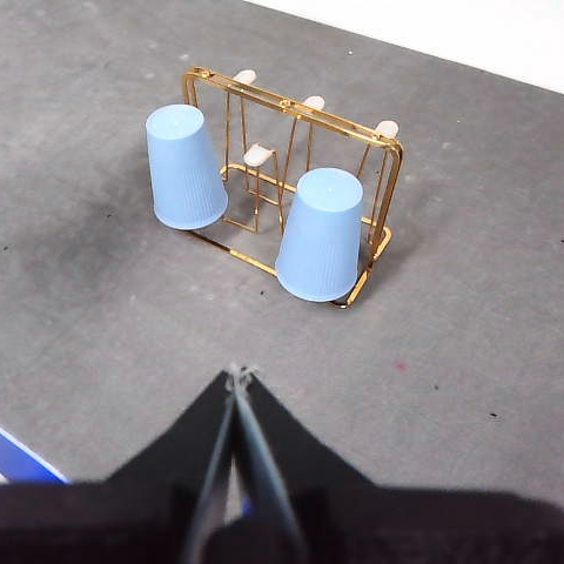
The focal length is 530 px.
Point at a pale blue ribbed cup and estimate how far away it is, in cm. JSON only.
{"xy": [190, 199], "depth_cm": 53.4}
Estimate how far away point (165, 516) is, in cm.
5.4
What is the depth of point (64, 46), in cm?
84.0
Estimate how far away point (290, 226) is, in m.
0.480
